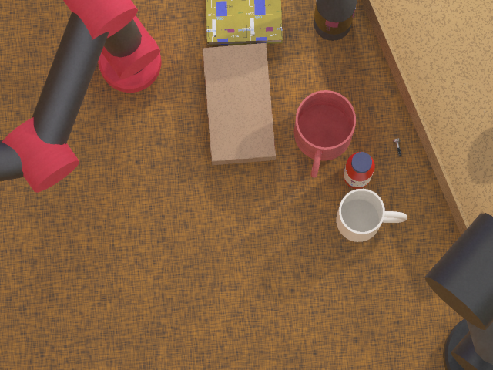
How far does the bottle @ column 358, row 170 lie from the point of view of this shot? Answer in m. Number only.

2.72

The mug @ column 324, row 126 and the bottle @ column 358, row 170: distance? Answer in m. Number only.

0.15

distance from camera to pixel column 438, row 60? Answer in m. Number only.

2.87

How far away from the viewer does the box @ column 239, row 104 sit? Answer in m. Number only.

2.83

I'd like the distance from the camera to the mug @ column 324, row 126. Answer in m. Number only.

2.85

Pixel column 263, row 93 is how far from the camera? Answer in m. Number only.

2.83

If I'm looking through this camera, how far away is pixel column 398, row 174? Answer in m. Number only.

2.84

What depth would a depth sensor at the camera report for pixel column 433, row 194? Answer in m. Number only.

2.84

